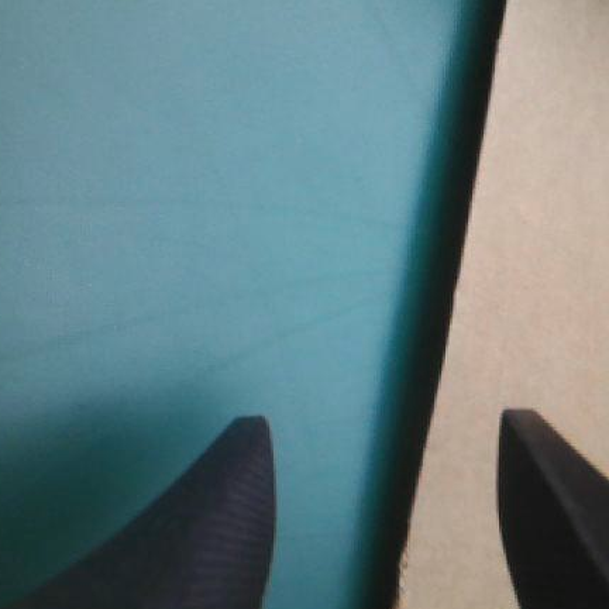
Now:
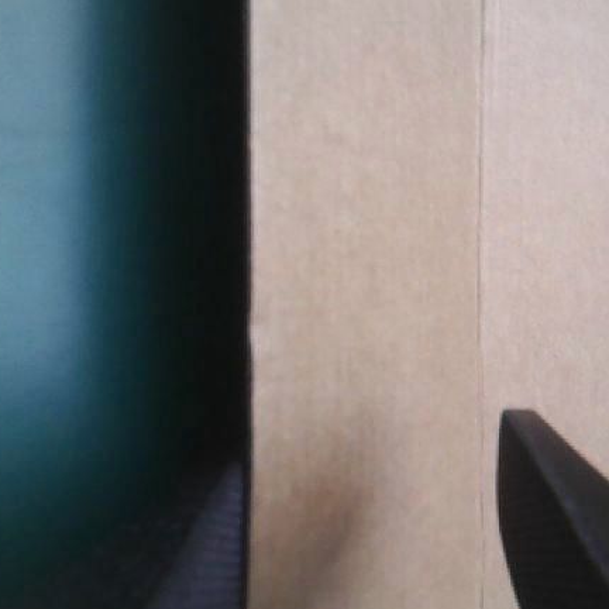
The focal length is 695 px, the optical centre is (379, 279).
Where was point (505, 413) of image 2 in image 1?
on the gripper
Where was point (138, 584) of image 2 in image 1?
on the gripper
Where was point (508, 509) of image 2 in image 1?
on the gripper
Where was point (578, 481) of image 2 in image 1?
on the gripper
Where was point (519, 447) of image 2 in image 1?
on the gripper
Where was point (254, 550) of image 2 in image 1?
on the gripper
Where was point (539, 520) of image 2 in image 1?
on the gripper
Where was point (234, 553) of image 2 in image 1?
on the gripper
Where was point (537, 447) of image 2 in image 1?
on the gripper
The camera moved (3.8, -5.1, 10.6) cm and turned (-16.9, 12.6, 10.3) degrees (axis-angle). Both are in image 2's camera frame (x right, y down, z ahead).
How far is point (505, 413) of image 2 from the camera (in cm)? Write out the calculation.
In image 1: it moves with the camera, so can't triangulate
Depth by eye ≈ 11.4 cm
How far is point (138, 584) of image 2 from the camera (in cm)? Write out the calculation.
In image 1: it moves with the camera, so can't triangulate
Depth by eye ≈ 7.1 cm
